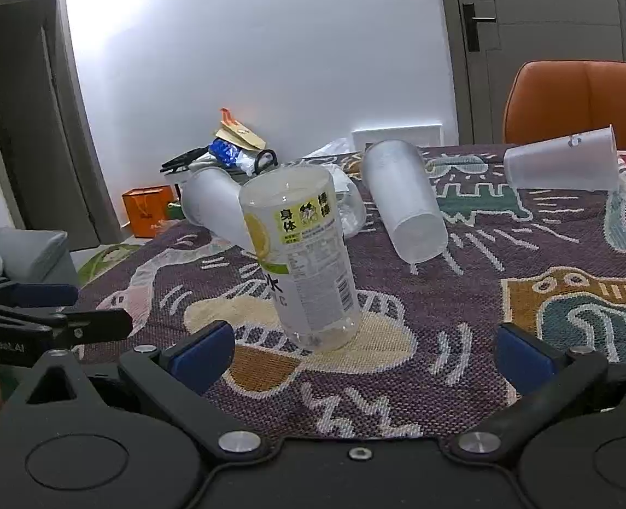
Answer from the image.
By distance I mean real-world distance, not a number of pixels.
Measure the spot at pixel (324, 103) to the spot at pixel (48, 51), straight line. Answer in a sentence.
I'd say 2.08 m.

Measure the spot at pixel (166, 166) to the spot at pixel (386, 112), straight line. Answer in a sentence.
I'd say 1.26 m.

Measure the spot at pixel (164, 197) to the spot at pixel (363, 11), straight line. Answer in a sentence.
I'd say 1.67 m.

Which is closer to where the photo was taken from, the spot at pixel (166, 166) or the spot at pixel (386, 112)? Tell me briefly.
Should be the spot at pixel (386, 112).

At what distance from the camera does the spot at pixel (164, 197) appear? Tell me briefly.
About 2.54 m.

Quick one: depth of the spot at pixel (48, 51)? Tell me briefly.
Looks like 2.19 m.

